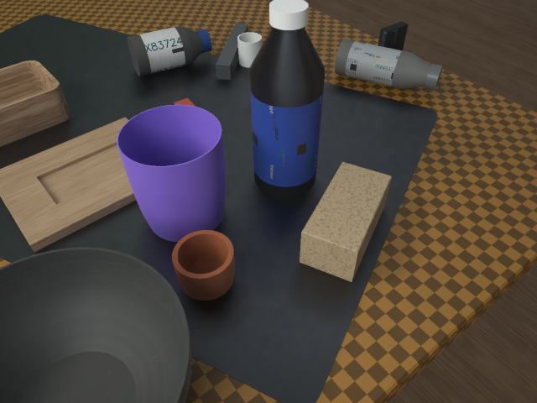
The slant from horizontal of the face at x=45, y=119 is 90°.
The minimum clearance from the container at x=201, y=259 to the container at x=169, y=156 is 0.016 meters.
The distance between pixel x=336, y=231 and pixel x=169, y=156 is 0.177 meters.
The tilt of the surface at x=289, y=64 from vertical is 29°.
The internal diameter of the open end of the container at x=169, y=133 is 0.082 meters.
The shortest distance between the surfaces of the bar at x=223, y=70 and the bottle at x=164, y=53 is 0.017 meters.
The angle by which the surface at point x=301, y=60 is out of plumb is 29°.
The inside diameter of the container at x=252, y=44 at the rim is 0.029 meters.
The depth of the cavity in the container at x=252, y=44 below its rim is 0.031 meters.
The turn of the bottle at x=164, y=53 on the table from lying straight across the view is 27°.
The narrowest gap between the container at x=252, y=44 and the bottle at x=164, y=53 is 0.037 meters.
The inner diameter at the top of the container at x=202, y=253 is 0.040 meters.
